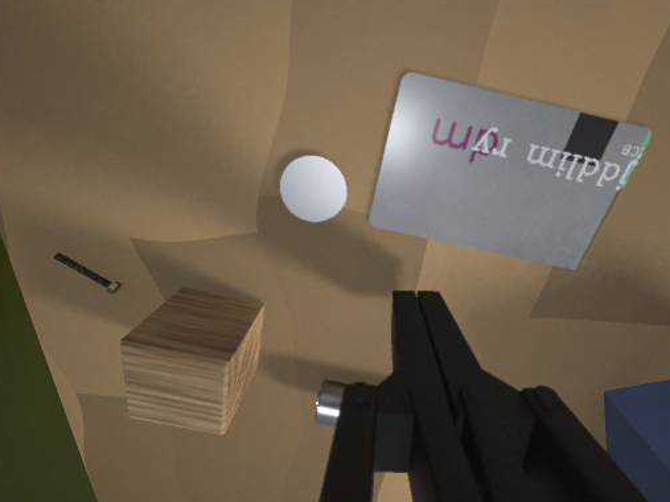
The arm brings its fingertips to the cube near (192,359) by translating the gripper 7.6 cm to the left, 0.4 cm down and 2.4 cm back.
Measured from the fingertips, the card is 6.1 cm away.
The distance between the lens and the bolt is 12.5 cm.
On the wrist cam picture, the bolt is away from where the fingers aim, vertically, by 1.1 cm up.
